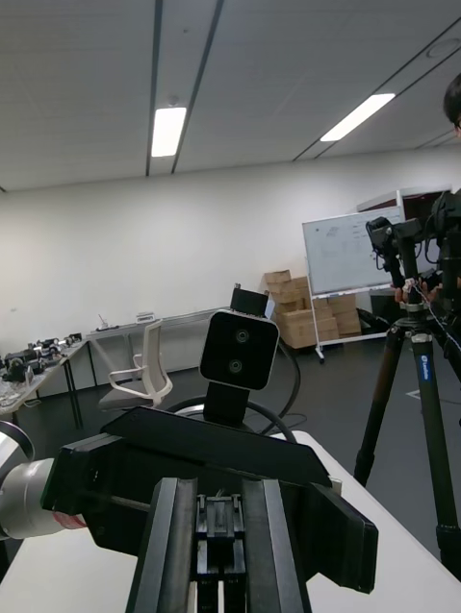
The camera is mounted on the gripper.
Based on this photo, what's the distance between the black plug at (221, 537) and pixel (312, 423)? I'd say 313 cm.
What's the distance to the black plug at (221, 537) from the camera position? It's 8 cm away.
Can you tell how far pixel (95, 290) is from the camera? 473 cm or so.
